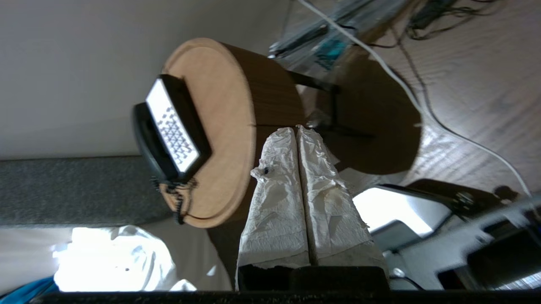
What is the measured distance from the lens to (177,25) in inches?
25.56

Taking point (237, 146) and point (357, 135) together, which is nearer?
point (237, 146)

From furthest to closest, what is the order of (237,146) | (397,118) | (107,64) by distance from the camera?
(397,118) → (107,64) → (237,146)

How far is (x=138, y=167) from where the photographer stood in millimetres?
979

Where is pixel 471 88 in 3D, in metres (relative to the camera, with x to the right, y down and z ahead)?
(0.523, -0.167, 0.700)

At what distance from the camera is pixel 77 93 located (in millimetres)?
694

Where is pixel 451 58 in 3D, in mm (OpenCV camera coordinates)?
(486, -254, 725)

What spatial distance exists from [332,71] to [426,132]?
35.2 cm

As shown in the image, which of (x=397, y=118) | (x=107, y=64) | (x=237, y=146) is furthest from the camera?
(x=397, y=118)

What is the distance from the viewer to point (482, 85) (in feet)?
2.24

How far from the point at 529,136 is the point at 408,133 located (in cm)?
27.5

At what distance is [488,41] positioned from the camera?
26.13 inches

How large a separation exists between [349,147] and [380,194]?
0.32 m

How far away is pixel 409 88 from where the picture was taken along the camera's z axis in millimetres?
812

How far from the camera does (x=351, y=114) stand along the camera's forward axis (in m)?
0.98

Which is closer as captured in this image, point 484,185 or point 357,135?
point 484,185

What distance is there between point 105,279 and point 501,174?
1188mm

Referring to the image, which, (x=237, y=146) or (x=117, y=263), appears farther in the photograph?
(x=117, y=263)

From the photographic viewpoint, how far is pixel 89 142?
86.2 cm

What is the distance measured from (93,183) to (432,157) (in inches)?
40.90

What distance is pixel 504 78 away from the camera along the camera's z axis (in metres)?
0.66

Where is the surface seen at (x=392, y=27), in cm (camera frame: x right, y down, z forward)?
(38.0, -39.0, 84.3)

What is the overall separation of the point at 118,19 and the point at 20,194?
1.817ft
